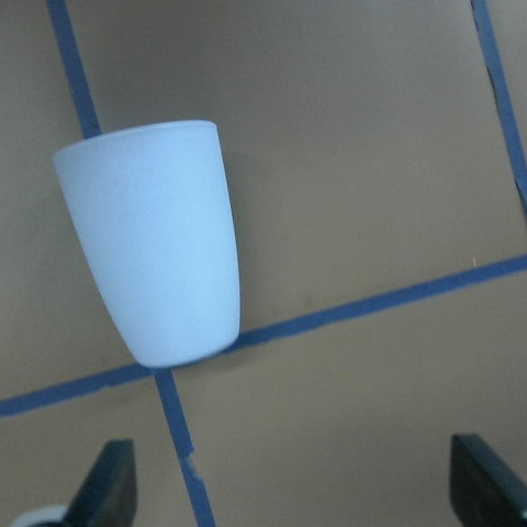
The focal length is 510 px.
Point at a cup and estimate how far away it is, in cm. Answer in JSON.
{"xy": [145, 187], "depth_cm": 23.8}
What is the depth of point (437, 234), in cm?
31.9
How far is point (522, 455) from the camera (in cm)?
32.5
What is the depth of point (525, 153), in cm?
32.4
